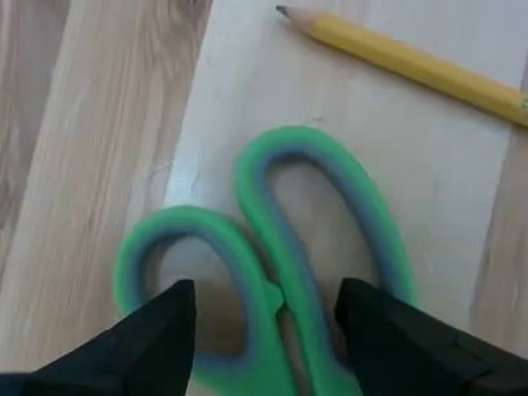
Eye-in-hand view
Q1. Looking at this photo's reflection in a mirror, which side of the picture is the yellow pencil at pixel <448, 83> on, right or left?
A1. Left

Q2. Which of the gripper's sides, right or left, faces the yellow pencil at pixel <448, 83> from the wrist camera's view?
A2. Right

